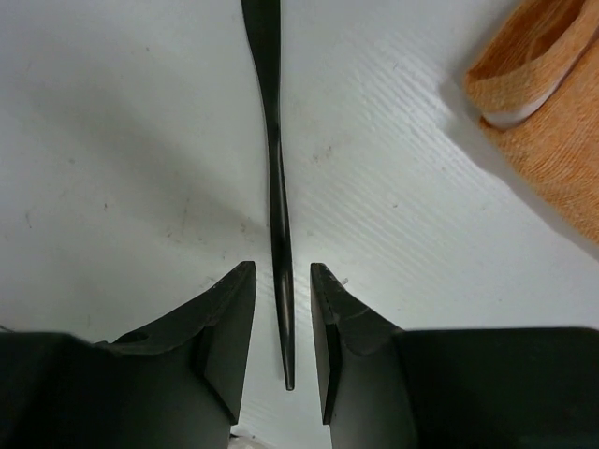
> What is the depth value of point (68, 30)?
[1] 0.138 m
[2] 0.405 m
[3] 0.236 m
1
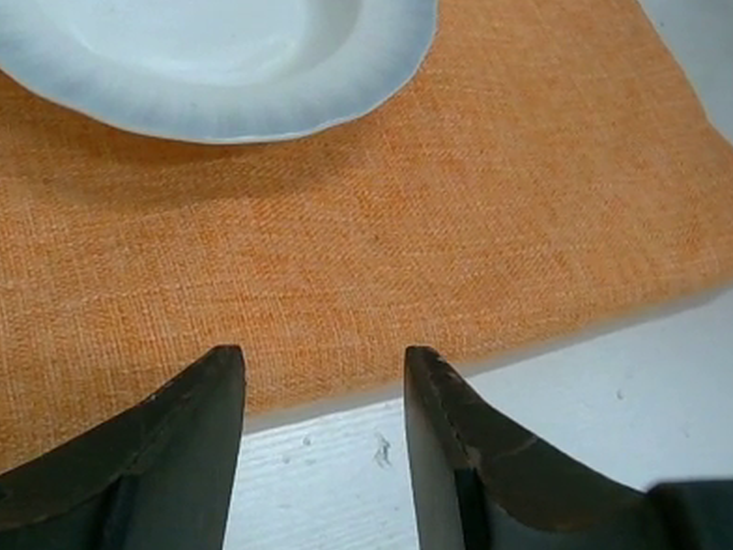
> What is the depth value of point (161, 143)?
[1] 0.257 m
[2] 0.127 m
1
